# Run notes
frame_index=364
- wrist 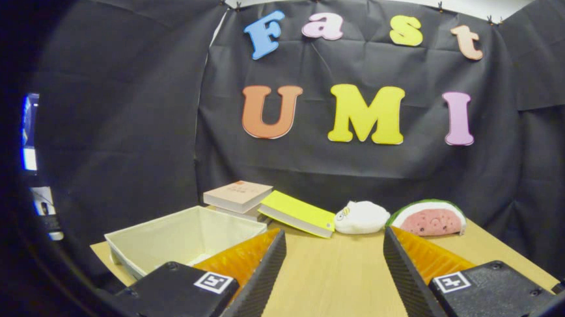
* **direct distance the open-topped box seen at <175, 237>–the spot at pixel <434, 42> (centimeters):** 142.8
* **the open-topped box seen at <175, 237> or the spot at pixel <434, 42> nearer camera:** open-topped box seen at <175, 237>
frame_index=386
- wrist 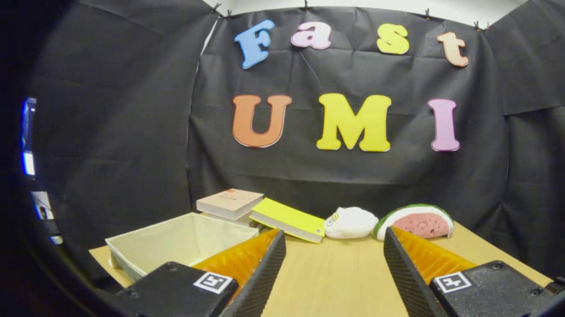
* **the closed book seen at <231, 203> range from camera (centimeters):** 70.3
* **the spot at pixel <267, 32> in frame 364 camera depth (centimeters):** 103.4
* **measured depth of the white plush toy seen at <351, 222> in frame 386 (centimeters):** 65.1
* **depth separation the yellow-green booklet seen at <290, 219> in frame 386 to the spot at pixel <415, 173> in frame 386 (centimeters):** 17.2
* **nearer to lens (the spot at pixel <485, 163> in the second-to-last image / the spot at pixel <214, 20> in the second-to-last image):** spot at pixel <485, 163> in the second-to-last image
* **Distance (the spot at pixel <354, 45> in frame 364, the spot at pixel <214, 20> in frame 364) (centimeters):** 94.7
